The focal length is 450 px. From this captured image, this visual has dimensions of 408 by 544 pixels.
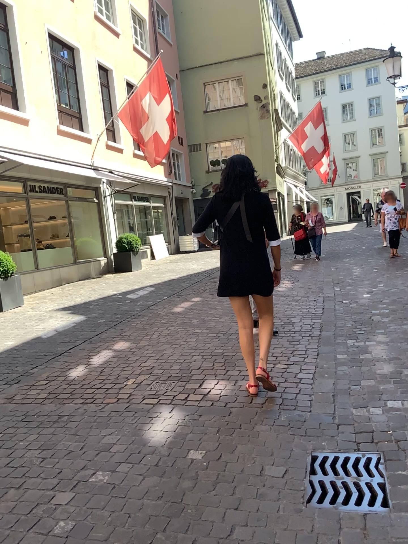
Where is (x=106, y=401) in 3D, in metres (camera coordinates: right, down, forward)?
(-0.74, 0.99, 3.43)

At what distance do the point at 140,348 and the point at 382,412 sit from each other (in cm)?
270

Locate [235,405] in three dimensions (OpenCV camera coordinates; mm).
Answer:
(216, 942, 3156)

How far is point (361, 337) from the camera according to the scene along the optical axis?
4430 mm

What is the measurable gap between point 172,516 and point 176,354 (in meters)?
2.48

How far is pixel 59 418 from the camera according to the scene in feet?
10.4

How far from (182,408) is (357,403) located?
118cm

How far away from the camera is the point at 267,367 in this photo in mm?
3895

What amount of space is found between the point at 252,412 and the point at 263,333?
0.57m

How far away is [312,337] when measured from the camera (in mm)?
4664

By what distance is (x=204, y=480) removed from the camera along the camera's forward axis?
7.52 feet

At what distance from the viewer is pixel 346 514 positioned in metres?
1.98

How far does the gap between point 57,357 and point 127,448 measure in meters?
2.49

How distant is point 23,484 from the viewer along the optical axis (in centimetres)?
237

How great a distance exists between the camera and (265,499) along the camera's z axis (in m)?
2.11

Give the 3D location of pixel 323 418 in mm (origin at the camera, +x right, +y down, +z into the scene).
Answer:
(752, 943, 2889)

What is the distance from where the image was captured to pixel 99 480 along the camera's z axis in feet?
7.70
